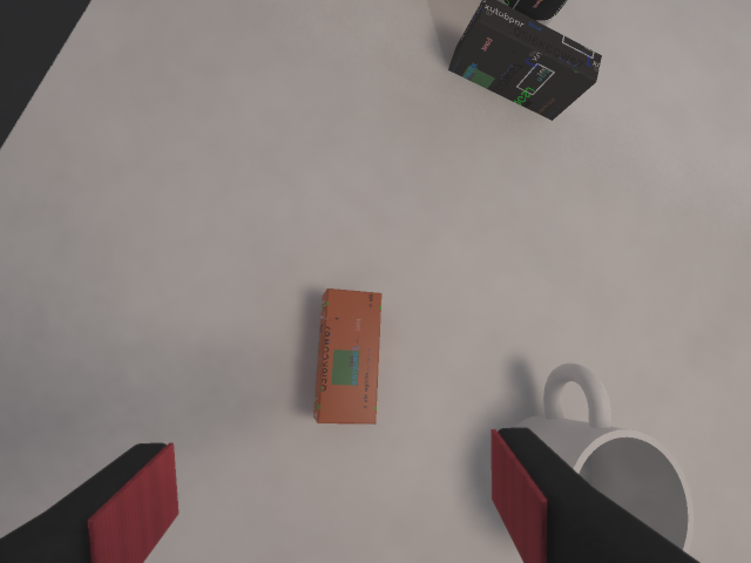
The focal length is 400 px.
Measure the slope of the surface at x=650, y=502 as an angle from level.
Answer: ~89°
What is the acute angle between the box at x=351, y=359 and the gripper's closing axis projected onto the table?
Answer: ~85°
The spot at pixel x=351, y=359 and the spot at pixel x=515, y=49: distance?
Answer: ~21.7 centimeters
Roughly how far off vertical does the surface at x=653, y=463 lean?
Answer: ~1°
